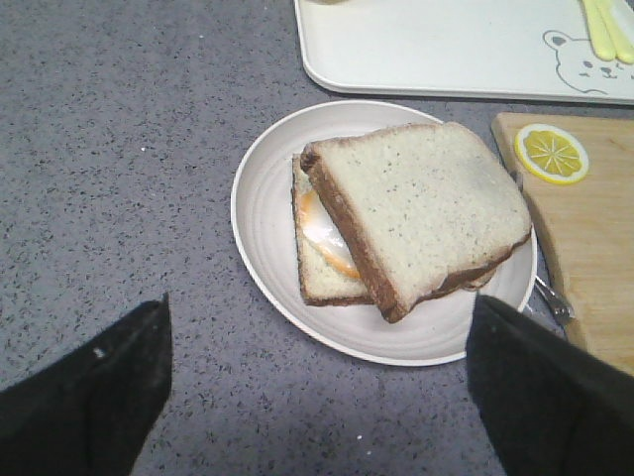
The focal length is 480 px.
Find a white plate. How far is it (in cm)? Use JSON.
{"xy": [430, 337], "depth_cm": 29.0}
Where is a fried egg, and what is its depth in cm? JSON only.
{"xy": [320, 230], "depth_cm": 29.8}
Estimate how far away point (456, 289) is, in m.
0.305
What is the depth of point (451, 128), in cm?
33.3
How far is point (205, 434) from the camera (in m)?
0.246
